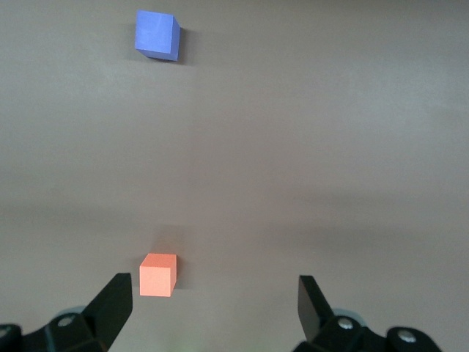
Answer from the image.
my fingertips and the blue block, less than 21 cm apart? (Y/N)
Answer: N.
